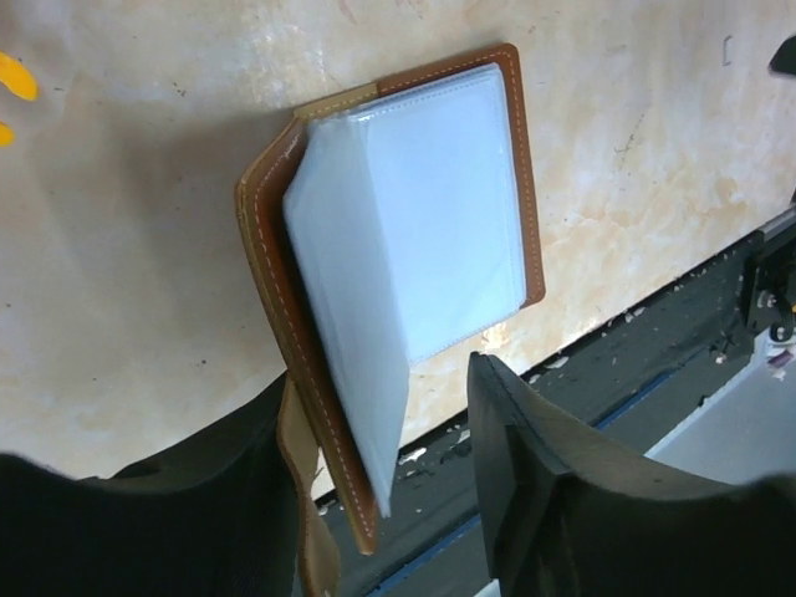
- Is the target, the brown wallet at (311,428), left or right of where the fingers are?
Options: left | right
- left
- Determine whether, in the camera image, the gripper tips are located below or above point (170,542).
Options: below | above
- above
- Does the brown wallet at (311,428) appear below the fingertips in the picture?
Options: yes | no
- yes
